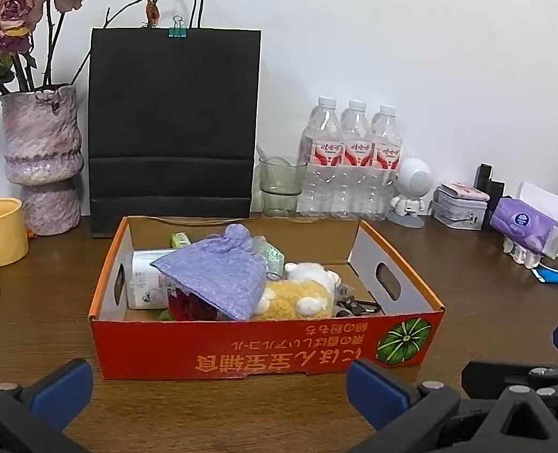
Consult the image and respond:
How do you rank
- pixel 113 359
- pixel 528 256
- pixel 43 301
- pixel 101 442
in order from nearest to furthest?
pixel 101 442 → pixel 113 359 → pixel 43 301 → pixel 528 256

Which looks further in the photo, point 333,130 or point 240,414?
point 333,130

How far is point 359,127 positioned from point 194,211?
0.343m

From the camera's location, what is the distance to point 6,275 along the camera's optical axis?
0.453 meters

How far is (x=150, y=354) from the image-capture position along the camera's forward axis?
313 millimetres

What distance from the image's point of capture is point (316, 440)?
0.291 m

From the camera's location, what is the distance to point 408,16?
698 mm

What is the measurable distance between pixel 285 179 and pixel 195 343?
443 millimetres

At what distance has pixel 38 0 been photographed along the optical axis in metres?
0.382

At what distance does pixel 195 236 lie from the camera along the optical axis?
0.523m

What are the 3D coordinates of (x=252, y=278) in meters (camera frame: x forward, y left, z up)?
(0.372, 0.025, -0.048)

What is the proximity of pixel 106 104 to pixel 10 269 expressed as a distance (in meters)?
0.278

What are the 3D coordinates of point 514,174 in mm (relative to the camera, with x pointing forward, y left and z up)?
(909, -621, 146)

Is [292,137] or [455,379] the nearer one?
[455,379]

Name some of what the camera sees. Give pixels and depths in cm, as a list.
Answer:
- white container (145, 280): 40.5 cm
- orange-red cardboard box (260, 355): 33.7 cm
- yellow-and-white plush toy (297, 299): 38.6 cm
- purple knitted pouch (217, 280): 34.9 cm
- black paper bag (172, 136): 57.2 cm

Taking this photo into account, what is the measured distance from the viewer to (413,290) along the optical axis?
0.423 m

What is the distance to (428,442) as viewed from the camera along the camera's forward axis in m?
0.075

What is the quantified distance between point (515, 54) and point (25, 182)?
1060 millimetres
